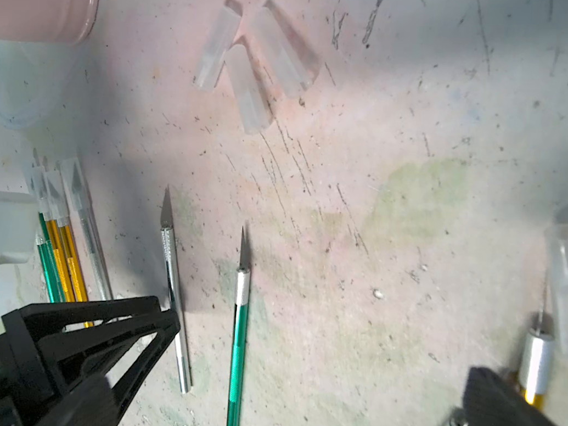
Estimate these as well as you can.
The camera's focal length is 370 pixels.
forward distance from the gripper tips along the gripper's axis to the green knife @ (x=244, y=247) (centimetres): 10.9
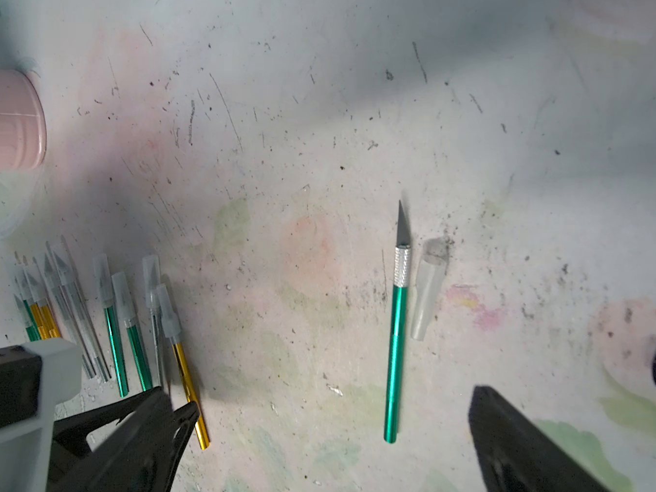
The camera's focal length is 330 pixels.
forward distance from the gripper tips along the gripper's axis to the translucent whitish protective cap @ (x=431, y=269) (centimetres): 7.7
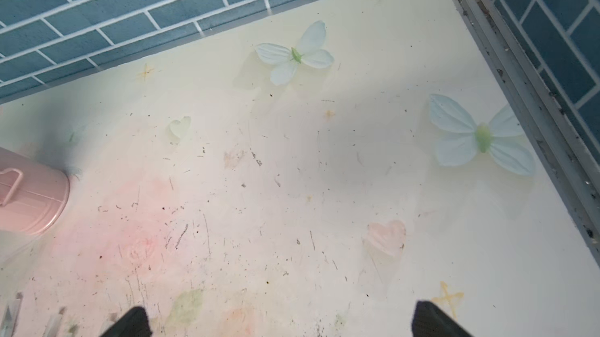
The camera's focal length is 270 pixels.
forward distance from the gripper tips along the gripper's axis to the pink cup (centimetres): 20.5
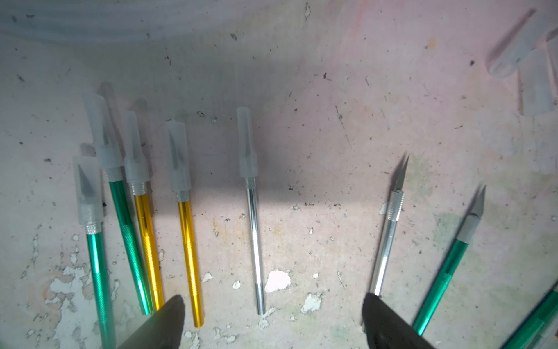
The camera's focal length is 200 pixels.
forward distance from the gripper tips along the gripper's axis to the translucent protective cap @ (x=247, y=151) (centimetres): 6.4
